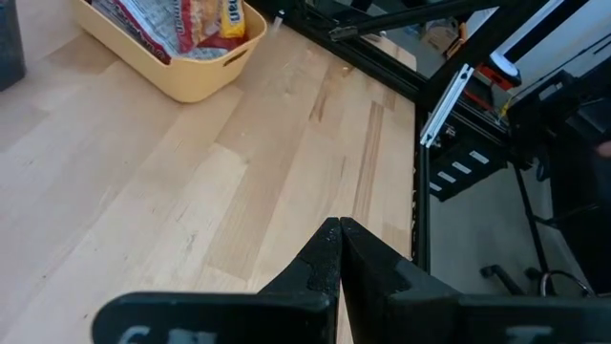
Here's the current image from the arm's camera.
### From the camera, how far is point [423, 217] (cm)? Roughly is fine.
45 cm

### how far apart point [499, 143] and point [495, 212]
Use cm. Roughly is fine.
159 cm

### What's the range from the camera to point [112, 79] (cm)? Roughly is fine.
34 cm

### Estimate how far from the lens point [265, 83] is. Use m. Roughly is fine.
0.45 m

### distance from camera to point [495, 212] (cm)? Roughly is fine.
197 cm

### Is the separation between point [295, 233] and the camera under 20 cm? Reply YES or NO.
NO

